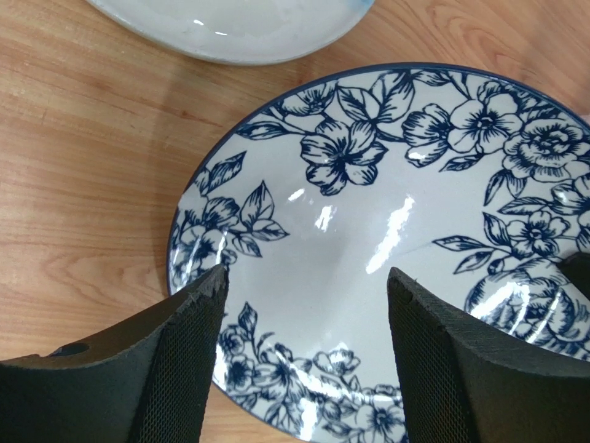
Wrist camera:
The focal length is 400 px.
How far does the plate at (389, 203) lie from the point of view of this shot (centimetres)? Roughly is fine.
Around 18 cm.
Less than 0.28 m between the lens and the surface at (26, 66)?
Yes.
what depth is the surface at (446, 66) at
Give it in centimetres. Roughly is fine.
Around 14 cm.
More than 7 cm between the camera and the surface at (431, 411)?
Yes.
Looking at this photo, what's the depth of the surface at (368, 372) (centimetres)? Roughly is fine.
Around 21 cm.
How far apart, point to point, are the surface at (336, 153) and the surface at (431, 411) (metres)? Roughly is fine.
Around 0.10 m.
